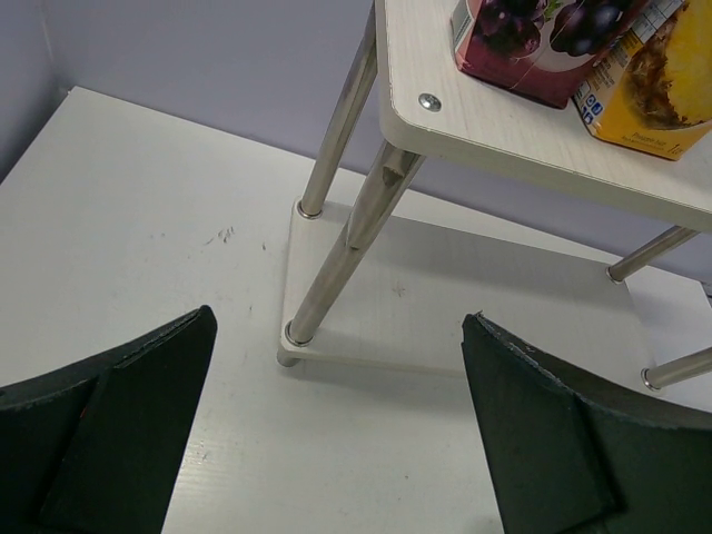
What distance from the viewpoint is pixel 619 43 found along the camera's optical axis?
22.6 cm

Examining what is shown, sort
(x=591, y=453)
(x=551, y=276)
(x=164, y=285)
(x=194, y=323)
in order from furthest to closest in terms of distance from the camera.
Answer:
(x=551, y=276), (x=164, y=285), (x=194, y=323), (x=591, y=453)

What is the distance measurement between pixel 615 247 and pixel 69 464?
2.769ft

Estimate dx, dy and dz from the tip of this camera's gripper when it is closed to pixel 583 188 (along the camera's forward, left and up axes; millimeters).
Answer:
(77, -126, 60)

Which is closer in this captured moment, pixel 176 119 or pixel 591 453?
pixel 591 453

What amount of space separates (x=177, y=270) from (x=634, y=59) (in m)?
0.453

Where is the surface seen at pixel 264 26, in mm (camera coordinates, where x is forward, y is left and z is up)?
(503, 105, 284)

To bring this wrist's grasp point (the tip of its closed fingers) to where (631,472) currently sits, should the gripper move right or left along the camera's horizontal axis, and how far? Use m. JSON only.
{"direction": "right", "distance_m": 0.044}

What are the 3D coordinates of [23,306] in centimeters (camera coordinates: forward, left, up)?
(42.3, 32.4, -3.6)

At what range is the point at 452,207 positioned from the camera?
27.33 inches

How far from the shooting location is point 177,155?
57.5 centimetres

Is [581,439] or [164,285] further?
[164,285]

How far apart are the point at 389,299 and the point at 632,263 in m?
0.374

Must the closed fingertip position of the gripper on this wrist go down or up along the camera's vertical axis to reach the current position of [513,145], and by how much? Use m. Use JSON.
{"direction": "up", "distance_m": 0.079}

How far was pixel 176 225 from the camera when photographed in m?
0.522

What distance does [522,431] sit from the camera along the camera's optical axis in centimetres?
9.6

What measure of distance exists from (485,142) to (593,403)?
0.158 metres

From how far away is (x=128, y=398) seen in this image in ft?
0.310

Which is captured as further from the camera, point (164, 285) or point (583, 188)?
point (164, 285)

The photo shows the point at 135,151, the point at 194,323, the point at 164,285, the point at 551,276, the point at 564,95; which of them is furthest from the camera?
the point at 551,276

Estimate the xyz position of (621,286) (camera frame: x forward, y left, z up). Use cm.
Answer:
(63.2, -39.1, -2.4)

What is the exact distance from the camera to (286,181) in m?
0.612

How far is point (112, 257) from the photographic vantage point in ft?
1.563

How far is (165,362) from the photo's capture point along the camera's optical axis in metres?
0.112

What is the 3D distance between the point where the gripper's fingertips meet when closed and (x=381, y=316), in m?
0.327

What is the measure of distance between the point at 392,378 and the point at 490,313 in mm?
142

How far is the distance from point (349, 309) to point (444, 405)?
17.0cm
